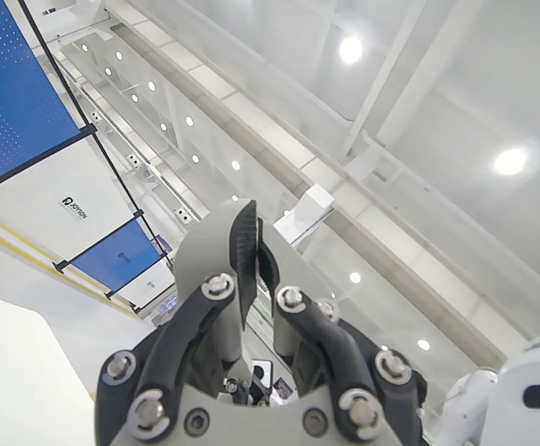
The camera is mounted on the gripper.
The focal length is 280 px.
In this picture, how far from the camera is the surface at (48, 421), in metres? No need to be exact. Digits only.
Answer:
0.4
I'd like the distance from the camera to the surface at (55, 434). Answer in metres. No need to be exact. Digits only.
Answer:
0.4
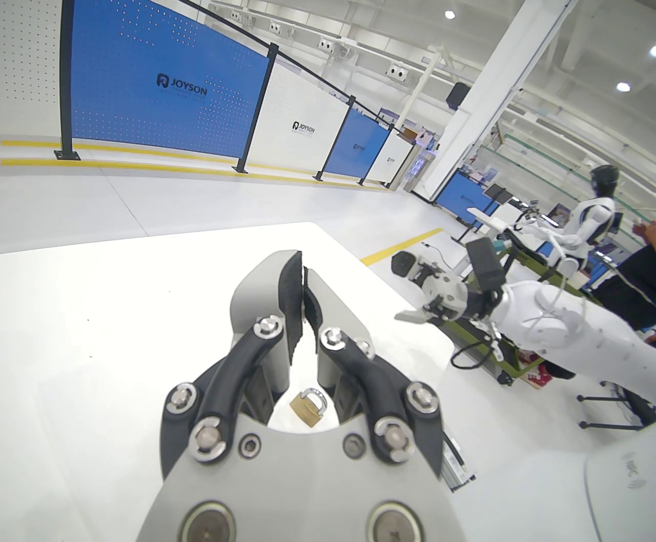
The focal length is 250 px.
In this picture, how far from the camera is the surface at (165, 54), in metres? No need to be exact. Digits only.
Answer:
1.6
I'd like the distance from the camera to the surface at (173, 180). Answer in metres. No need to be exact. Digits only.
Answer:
1.8
